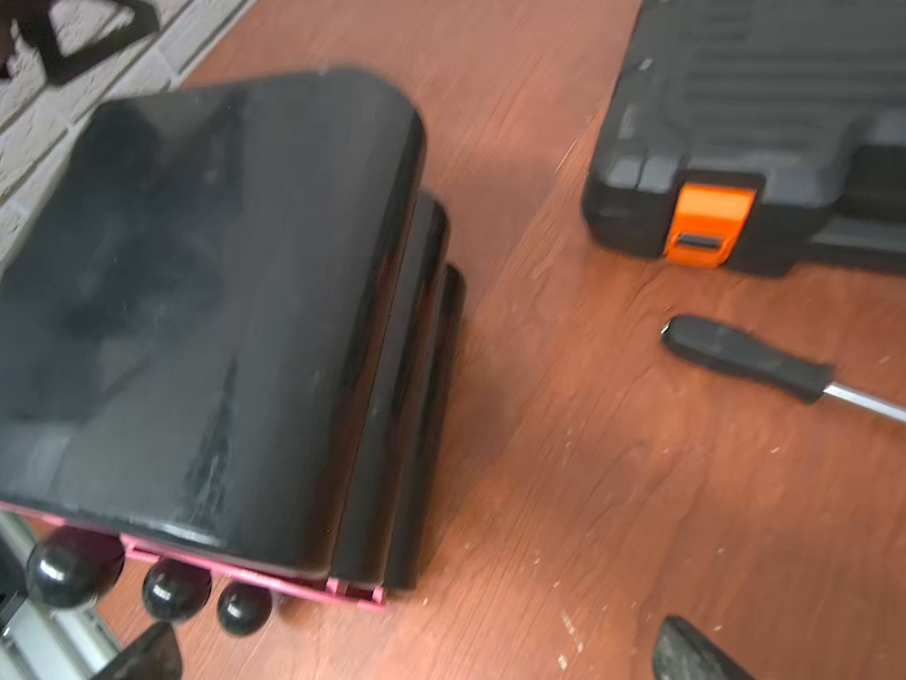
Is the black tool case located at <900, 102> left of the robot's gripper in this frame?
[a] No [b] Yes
[a]
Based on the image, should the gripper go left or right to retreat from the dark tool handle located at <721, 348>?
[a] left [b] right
[a]
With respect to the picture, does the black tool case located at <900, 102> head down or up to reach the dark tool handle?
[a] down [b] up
[a]
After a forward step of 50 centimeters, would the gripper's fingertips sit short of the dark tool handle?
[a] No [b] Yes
[a]
